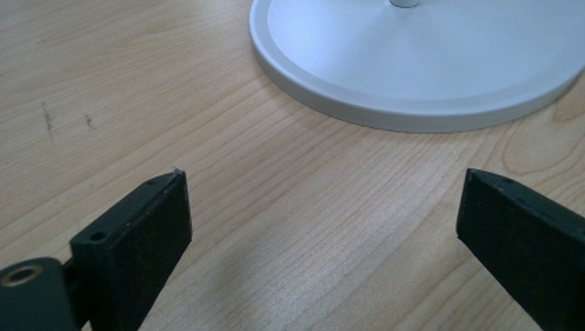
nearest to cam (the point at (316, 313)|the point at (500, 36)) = point at (316, 313)
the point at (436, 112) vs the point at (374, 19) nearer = point at (436, 112)
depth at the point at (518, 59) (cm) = 15
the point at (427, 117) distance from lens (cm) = 14
